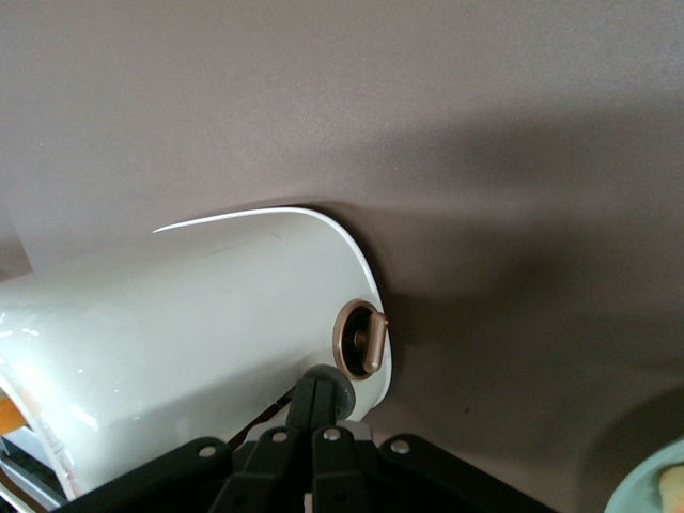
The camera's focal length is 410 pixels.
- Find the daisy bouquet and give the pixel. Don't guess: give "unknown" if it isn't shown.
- unknown
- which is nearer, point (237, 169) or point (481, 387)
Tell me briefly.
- Closer: point (481, 387)
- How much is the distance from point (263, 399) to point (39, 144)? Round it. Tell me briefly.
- Best guess: 0.44 m.
